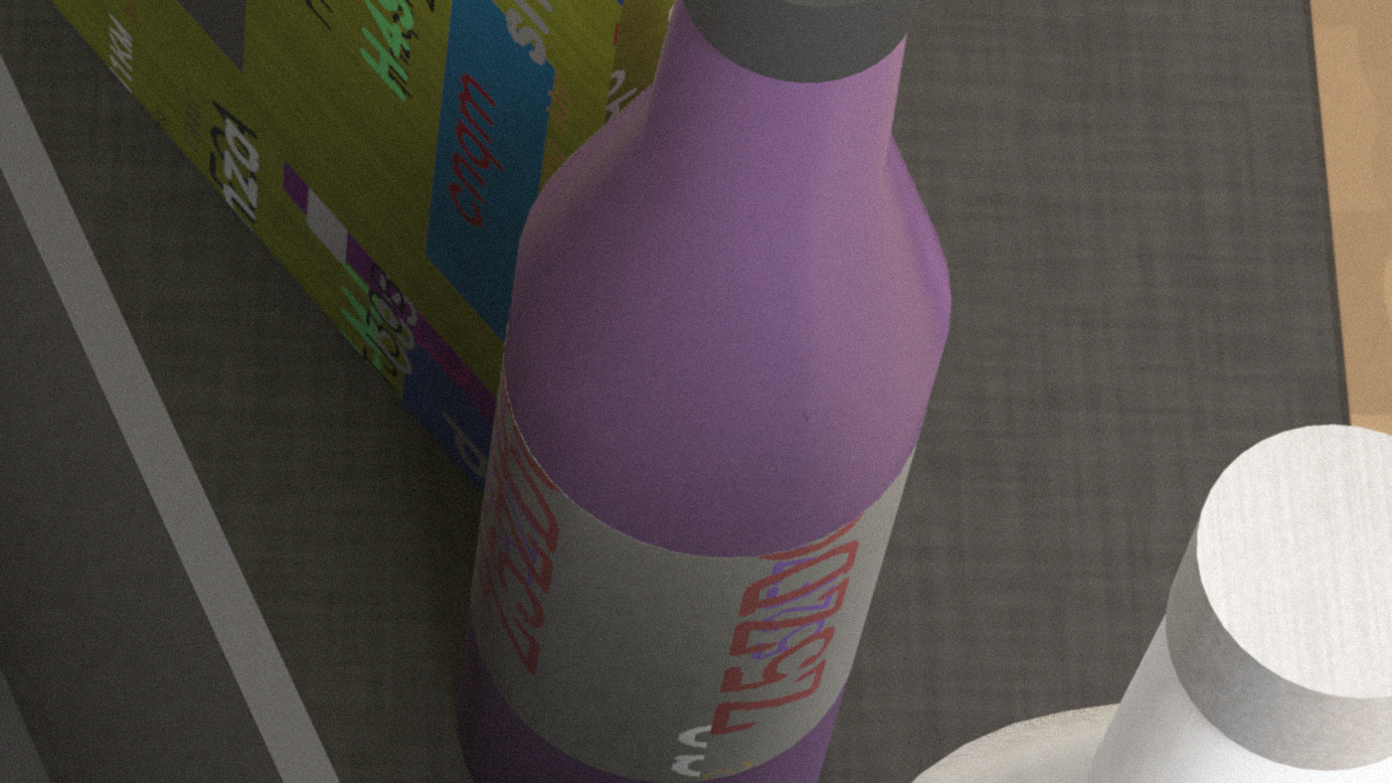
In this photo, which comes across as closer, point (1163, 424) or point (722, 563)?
point (722, 563)

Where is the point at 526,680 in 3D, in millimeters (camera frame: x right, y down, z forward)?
(-25, 43, 756)

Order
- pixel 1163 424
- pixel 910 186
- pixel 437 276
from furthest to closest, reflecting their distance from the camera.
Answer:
pixel 1163 424
pixel 437 276
pixel 910 186

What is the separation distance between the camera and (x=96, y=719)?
73.2 cm

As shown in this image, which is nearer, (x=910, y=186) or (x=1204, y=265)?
(x=910, y=186)

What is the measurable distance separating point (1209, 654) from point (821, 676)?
0.846ft

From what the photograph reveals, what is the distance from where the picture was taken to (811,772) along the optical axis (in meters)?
0.80

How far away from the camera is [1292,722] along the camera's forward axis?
1.626 feet

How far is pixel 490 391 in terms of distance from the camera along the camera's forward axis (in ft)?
2.63

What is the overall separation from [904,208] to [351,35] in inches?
5.08

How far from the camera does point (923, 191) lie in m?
0.87

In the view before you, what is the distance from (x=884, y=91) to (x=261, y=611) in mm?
217

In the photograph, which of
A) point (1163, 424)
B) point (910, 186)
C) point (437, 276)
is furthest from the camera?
point (1163, 424)

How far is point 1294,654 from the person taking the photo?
49.1cm

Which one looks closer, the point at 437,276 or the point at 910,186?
the point at 910,186

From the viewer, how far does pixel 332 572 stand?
0.82 m

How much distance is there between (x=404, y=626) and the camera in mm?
817

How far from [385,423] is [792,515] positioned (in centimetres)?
15.8

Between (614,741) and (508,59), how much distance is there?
10.5cm

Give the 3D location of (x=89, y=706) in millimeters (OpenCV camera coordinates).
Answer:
(-88, 46, 734)

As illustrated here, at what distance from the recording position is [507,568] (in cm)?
73.8

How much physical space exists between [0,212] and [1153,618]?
0.24 metres

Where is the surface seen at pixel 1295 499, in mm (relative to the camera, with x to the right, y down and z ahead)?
(59, 11, 499)
